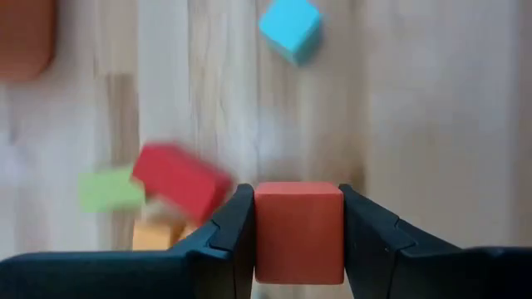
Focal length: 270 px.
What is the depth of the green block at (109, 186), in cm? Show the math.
Real size ≈ 3.1 cm
Edge pixels: (107, 170), (113, 210)
Size in pixels = √((113 − 107)² + (210 − 170)²) = 40 px
Depth = focal length × real size ÷ size in pixels = 270 × 3.1 ÷ 40 = 20.9 cm
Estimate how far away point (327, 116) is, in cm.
18.8
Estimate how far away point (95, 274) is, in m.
0.036
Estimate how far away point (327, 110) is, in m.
0.188
